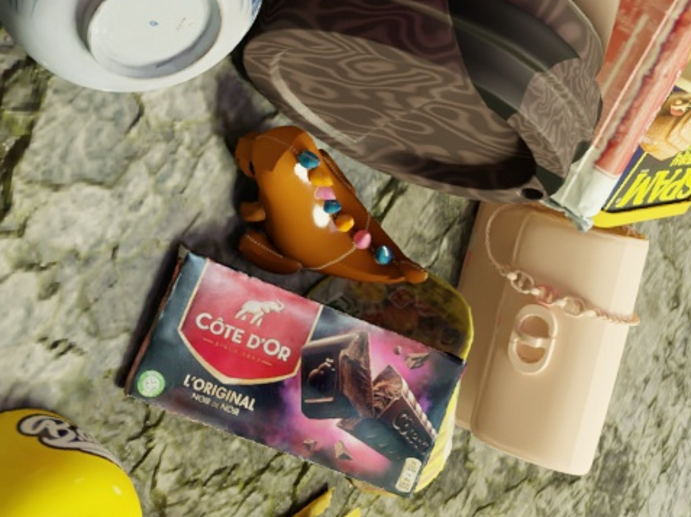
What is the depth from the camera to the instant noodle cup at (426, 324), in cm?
73.9
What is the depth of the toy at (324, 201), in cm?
65.1
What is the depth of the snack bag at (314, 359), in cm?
64.8
